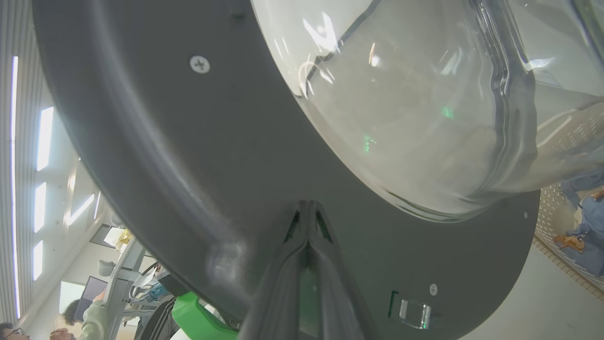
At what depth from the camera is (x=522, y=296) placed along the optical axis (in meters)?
0.402

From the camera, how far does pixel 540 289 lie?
0.384 metres

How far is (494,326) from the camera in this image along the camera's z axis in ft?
1.369

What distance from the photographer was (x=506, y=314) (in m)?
0.411

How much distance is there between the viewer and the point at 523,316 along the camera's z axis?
389mm

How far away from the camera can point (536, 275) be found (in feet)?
1.303
